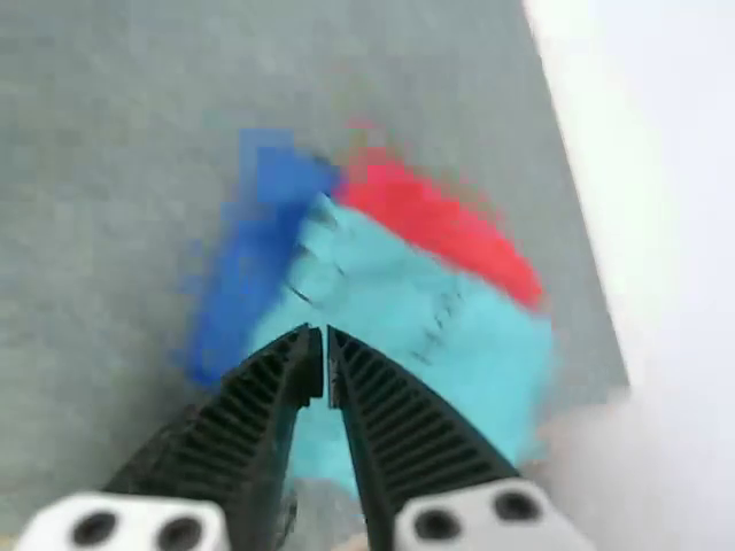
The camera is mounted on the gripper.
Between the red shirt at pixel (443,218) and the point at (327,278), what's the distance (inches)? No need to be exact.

4

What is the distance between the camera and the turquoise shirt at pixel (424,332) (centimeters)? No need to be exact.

37

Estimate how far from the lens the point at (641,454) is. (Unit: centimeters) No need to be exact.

56

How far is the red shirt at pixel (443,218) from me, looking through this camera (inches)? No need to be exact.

15

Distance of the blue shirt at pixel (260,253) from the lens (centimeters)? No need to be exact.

32

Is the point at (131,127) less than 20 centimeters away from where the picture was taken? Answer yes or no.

No

